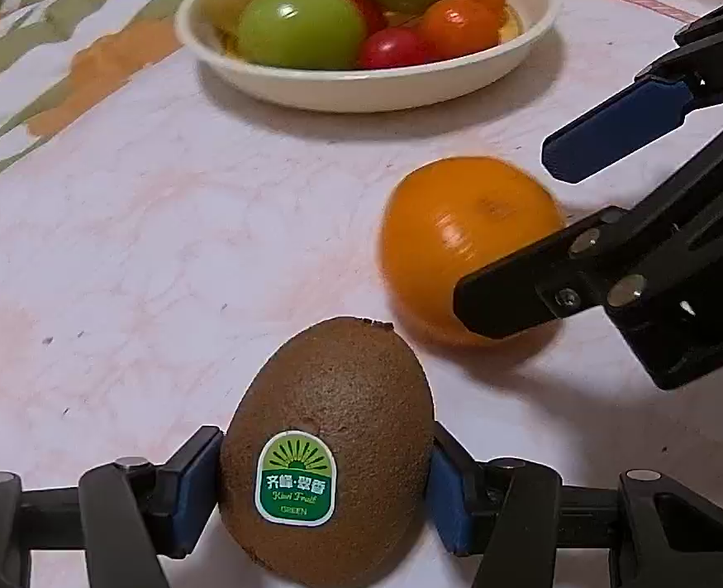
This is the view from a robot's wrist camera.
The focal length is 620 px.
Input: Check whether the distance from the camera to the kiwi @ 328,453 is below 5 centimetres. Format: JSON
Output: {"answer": false}
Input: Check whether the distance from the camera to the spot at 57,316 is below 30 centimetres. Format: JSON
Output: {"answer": true}
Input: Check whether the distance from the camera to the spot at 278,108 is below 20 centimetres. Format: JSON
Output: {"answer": false}
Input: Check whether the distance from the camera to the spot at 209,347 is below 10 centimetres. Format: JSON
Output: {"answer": false}
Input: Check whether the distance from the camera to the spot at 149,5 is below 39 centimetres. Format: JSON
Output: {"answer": false}
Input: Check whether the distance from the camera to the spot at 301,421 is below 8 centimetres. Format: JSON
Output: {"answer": false}
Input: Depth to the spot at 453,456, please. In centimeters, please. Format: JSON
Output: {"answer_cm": 12.5}
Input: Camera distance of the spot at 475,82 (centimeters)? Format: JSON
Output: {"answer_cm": 25.0}
